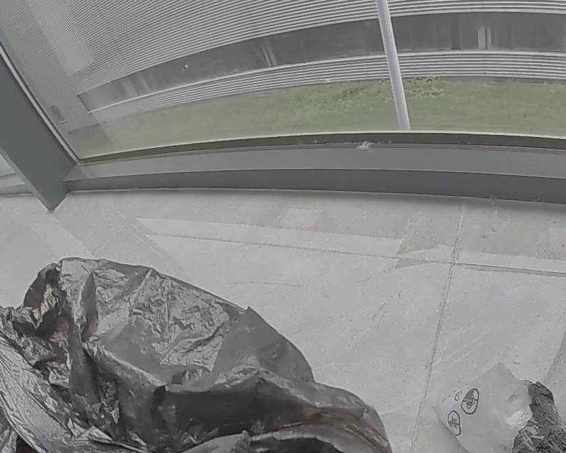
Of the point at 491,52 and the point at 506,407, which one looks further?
the point at 491,52

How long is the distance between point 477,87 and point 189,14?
473 mm

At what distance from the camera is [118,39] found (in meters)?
0.686

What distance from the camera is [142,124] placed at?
2.770 ft

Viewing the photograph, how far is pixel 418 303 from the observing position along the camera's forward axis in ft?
1.243

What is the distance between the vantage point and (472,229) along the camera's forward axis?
0.412 metres

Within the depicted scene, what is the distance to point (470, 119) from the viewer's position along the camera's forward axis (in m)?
0.468

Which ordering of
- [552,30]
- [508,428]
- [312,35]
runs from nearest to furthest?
[508,428] < [552,30] < [312,35]

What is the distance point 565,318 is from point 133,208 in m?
0.850

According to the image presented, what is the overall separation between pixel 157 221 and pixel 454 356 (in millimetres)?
623

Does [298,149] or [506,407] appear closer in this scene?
[506,407]

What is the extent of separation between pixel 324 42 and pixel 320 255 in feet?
1.013

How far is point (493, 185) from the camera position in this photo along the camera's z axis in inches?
16.38

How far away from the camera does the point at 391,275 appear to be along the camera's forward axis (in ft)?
1.385

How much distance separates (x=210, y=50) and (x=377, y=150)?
0.336 meters

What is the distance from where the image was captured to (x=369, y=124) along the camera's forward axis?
567 mm

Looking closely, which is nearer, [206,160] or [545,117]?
[545,117]

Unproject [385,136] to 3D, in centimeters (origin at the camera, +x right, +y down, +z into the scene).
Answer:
(15.7, -14.7, 55.5)

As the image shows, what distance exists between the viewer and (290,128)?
0.656m

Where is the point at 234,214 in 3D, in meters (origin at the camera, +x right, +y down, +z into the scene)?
(-0.086, -0.022, 0.659)

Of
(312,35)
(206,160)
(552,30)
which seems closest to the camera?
(552,30)

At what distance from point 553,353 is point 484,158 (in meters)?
0.279

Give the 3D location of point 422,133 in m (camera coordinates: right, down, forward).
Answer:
(0.207, -0.148, 0.516)
